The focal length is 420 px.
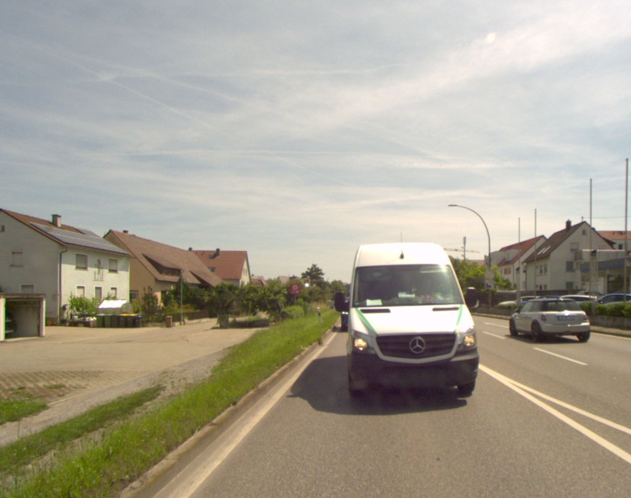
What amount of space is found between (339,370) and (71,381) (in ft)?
23.8

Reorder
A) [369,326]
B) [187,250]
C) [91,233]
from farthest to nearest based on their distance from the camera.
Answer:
1. [187,250]
2. [91,233]
3. [369,326]

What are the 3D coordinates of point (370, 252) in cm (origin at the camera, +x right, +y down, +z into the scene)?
(110, 9, 779)

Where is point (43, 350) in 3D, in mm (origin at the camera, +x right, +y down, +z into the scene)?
(-11978, 4712, 20495)

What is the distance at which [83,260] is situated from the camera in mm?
40501

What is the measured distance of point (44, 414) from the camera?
827 cm

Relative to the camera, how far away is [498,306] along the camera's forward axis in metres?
32.3

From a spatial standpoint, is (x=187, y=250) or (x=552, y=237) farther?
(x=187, y=250)

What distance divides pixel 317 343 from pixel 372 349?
26.7 feet

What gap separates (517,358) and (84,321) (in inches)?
1385

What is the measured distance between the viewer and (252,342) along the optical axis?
1920 centimetres

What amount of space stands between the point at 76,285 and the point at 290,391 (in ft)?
122

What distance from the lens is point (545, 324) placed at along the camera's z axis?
38.4 ft

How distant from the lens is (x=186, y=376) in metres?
11.7

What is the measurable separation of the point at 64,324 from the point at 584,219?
61.7 meters

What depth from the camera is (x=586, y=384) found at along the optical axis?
22.5 feet

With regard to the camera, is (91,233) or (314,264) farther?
(314,264)

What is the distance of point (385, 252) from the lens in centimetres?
787

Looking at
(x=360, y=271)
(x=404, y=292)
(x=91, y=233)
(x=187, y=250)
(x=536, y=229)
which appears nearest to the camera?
(x=360, y=271)

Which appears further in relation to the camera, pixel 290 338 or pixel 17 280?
pixel 17 280

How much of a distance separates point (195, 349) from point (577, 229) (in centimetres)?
5393

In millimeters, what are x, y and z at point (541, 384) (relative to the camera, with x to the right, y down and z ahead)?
(4210, 2474, 7023)

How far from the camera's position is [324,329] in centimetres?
1925
